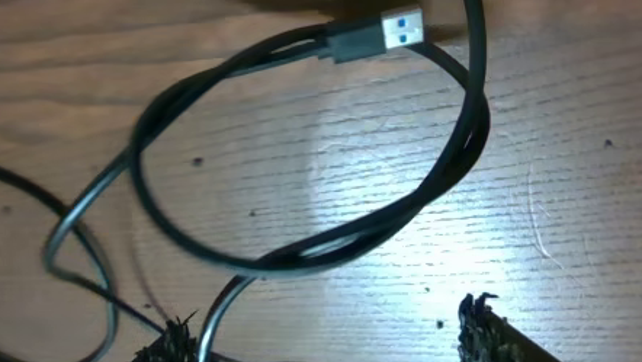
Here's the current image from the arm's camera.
What depth would a depth sensor at the camera report for point (583, 204)?
A. 14.0 inches
B. 6.8 inches
=> B
Quick one: depth of point (179, 320)?
A. 5.9 inches
B. 10.1 inches
=> B
Work out how far point (34, 275) is from the camera's viewpoint.
A. 10.7 inches
B. 1.7 inches
C. 3.1 inches
D. 5.8 inches
=> A
How far away from the viewer does point (549, 106) sit?
A. 6.3 inches
B. 21.2 inches
C. 11.5 inches
D. 3.4 inches
=> A
Point (549, 106) is how far from point (583, 204)?
A. 2.6 inches
B. 0.9 inches
C. 4.5 inches
D. 1.6 inches
=> D
How much distance separates the camera from point (453, 115)?
A. 4.2 inches
B. 10.6 inches
C. 6.7 inches
=> C
How far away does point (439, 214) sit from the point where this was shot?
A. 7.4 inches
B. 4.9 inches
=> A
